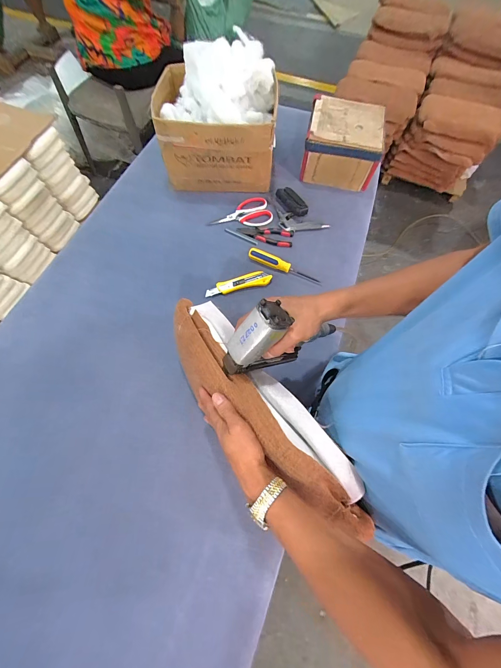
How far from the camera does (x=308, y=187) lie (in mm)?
830

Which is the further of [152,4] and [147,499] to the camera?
[152,4]

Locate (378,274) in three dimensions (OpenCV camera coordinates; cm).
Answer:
(73.1, -33.8, 156.9)

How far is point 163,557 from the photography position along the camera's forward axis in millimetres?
483

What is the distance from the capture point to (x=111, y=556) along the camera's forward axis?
1.581 ft

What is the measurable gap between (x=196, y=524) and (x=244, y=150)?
842mm

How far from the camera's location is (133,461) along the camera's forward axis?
552 mm

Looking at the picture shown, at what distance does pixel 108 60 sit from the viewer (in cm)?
152.9

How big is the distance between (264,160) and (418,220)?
1.44 meters

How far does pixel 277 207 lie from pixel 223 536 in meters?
0.80

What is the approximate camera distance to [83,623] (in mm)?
441

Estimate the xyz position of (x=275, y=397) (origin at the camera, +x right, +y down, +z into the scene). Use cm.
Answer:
(3.7, 9.2, 40.0)

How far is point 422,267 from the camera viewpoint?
0.38 m

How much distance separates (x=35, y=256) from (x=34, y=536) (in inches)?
53.71

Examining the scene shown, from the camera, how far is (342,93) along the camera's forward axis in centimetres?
138.9

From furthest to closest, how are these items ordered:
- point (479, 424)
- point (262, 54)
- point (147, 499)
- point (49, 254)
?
point (49, 254) > point (262, 54) > point (147, 499) > point (479, 424)

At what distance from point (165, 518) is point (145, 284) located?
0.52 metres

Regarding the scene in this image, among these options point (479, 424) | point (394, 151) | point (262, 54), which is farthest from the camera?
point (394, 151)

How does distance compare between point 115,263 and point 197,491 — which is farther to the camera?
point 115,263

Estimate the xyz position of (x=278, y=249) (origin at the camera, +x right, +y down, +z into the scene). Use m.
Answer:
(0.076, -0.230, 0.744)

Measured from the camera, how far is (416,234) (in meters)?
1.68

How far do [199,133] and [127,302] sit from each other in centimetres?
44.7

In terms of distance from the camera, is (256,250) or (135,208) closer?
(256,250)
